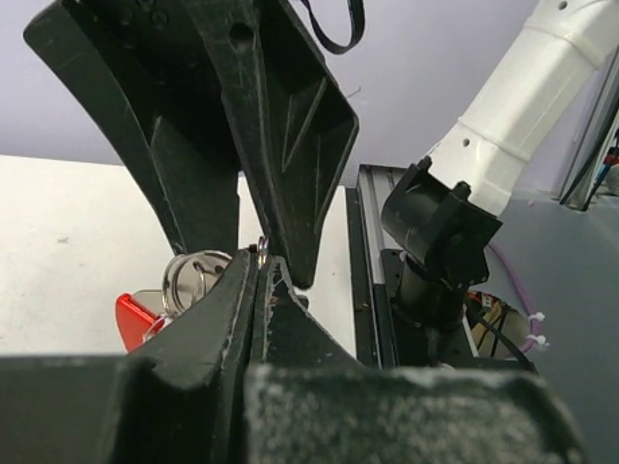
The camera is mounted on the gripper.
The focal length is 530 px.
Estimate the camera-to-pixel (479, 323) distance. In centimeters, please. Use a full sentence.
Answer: From the viewpoint of this photo, pixel (479, 323) is 53.5 centimetres away.
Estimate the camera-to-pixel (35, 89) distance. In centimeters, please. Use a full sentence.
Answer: From the viewpoint of this photo, pixel (35, 89) is 71.4 centimetres away.
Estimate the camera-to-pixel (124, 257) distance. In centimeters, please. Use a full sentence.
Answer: From the viewpoint of this photo, pixel (124, 257) is 55.6 centimetres away.
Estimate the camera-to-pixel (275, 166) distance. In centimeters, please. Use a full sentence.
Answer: From the viewpoint of this photo, pixel (275, 166) is 16.6 centimetres away.
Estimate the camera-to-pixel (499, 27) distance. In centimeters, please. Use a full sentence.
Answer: From the viewpoint of this photo, pixel (499, 27) is 65.9 centimetres away.
